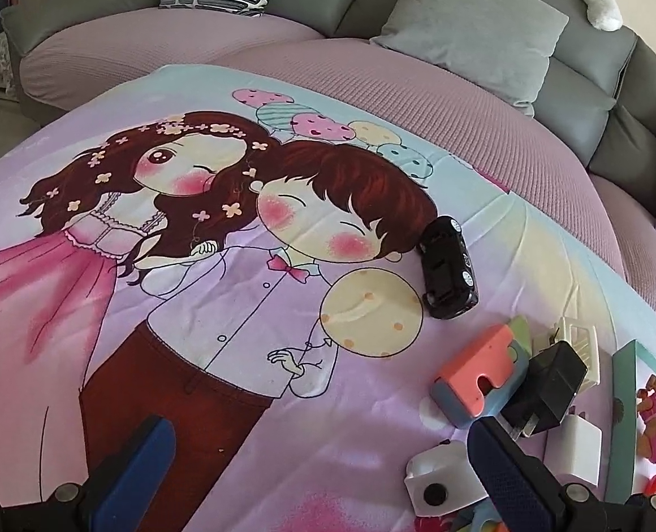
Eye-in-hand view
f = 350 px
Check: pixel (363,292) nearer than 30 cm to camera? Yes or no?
Yes.

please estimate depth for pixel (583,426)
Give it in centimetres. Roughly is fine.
Depth: 16 cm.

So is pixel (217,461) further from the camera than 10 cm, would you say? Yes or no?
Yes.

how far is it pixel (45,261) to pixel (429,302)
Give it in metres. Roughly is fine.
Close to 0.25 m.

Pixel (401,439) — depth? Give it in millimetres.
The depth is 155 mm.

